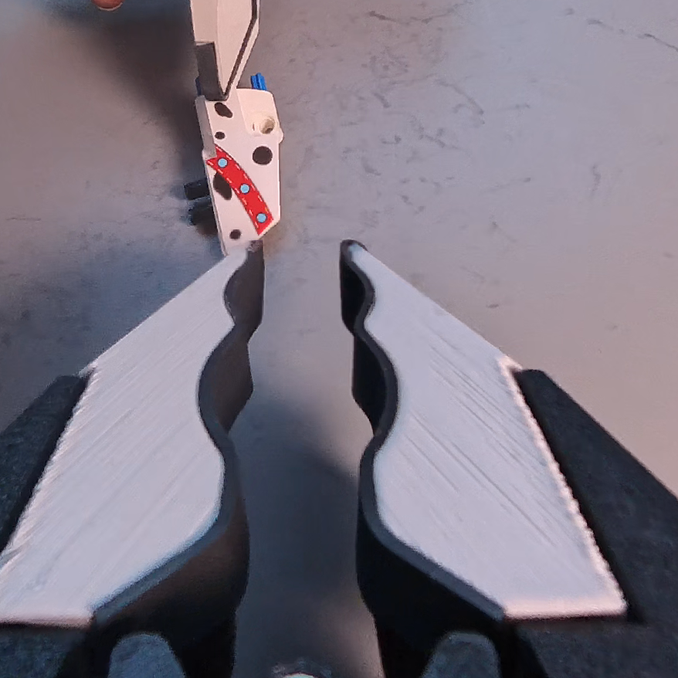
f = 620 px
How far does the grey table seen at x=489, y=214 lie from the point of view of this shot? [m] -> approx. 0.190 meters
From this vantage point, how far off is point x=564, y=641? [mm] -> approx. 64 millimeters
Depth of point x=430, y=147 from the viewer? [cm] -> approx. 19.9 centimeters
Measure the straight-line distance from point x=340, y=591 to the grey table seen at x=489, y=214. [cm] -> approx. 11.5 centimeters
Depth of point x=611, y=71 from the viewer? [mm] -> approx. 209 millimeters
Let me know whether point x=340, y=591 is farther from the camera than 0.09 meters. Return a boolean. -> true
